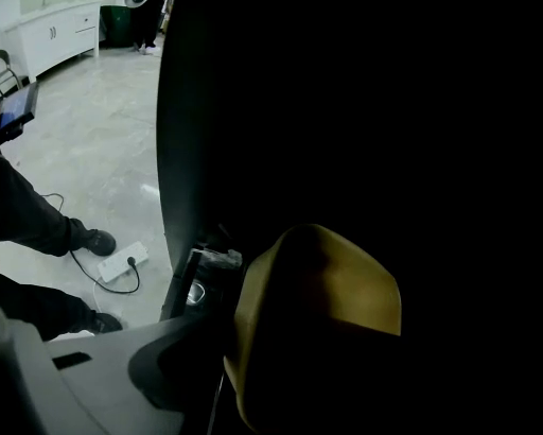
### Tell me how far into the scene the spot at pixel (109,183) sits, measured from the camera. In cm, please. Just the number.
59.7

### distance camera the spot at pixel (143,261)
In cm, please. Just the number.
58.5

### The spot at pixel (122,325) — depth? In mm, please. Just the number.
435

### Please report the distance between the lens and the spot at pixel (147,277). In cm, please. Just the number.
57.3

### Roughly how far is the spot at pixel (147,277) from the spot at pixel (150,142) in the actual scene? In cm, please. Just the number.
81.1

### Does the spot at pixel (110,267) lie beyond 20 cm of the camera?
Yes

